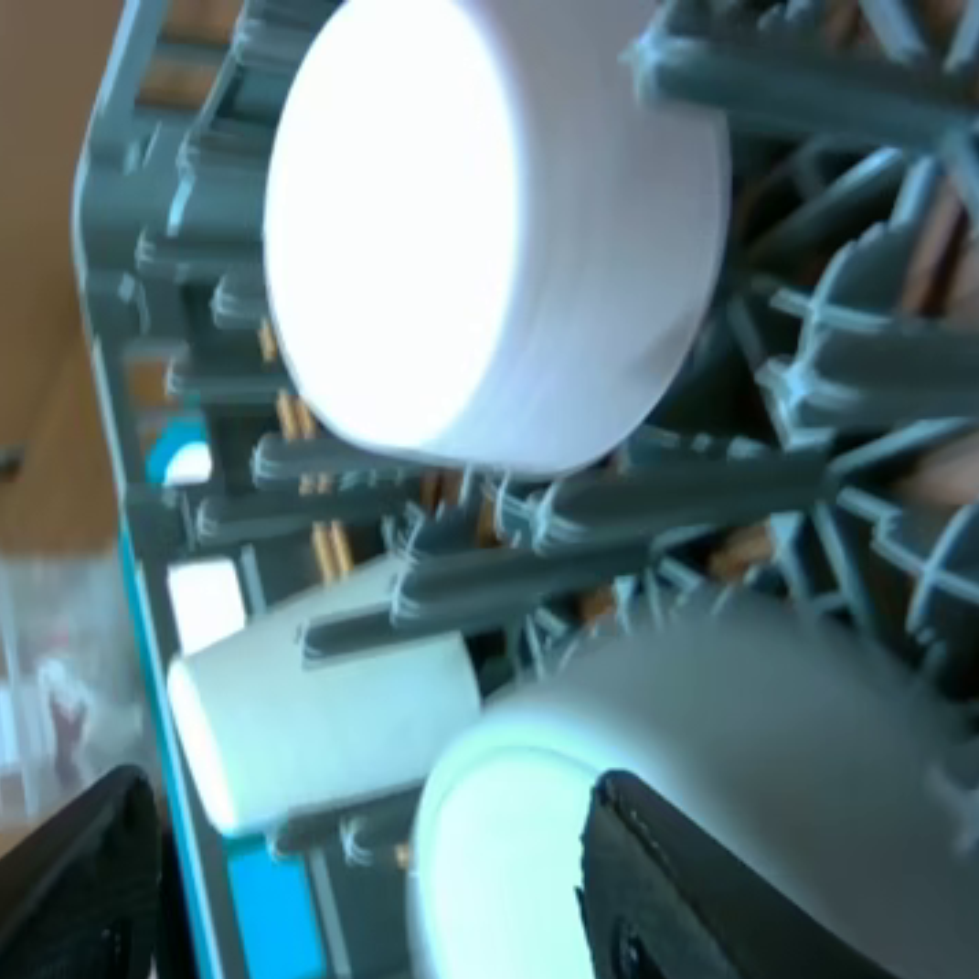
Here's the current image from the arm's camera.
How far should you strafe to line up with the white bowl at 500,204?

Should be 2.2 centimeters right.

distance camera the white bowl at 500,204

Around 15.2 centimeters.

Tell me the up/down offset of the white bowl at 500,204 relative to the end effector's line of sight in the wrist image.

Target offset 5.2 centimeters up.

